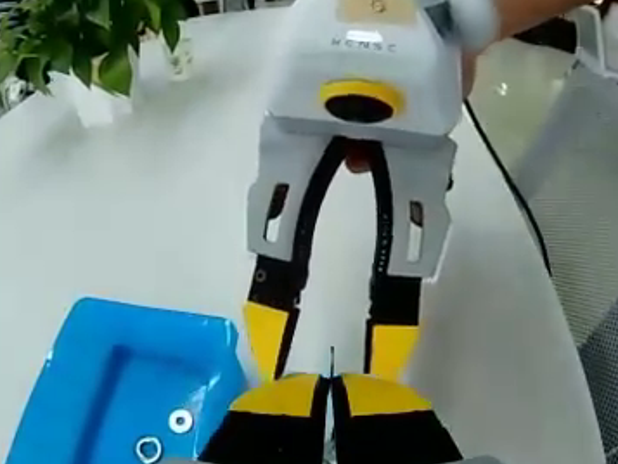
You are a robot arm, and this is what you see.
In this photo, does the spot at (355, 217) lie less than 10 cm from the point the shot was taken from?
Nope.
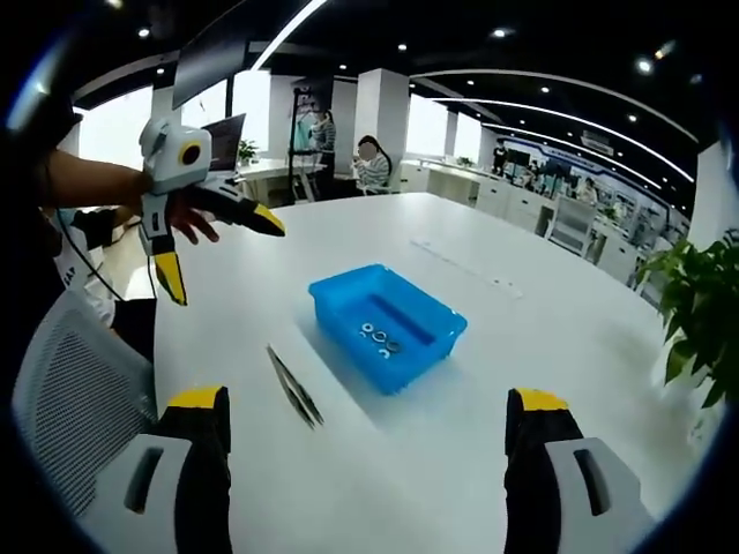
In this photo, does the spot at (229, 354) lie less than 20 cm from the point the shot was taken from?
Nope.
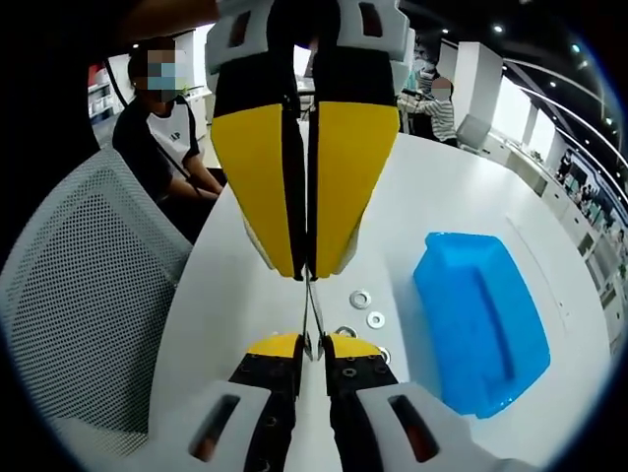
In this photo, does the spot at (201, 101) lie less than 470 cm from the point the shot was taken from?
Yep.
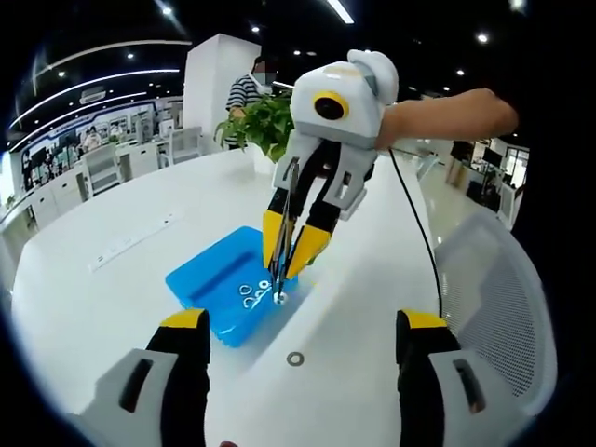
In this photo, does the spot at (396, 253) lie less than 70 cm from the point the shot was taken from?
Yep.
